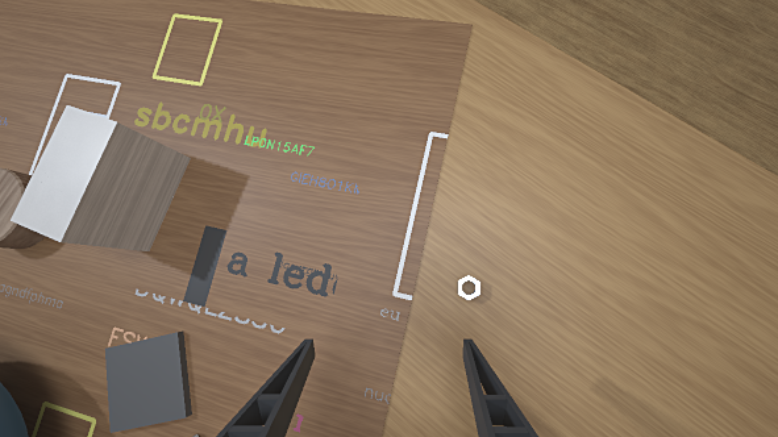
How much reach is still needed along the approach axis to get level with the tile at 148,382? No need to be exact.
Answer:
Roughly 0.05 m.
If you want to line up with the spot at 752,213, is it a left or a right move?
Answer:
Hmm, right.
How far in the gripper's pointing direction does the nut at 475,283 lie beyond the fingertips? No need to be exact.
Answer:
Around 0.06 m forward.
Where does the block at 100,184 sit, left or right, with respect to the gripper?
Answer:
Left for the block at 100,184.
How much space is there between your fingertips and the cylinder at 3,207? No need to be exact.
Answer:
The gap is 0.29 m.
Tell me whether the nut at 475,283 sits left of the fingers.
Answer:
Nope
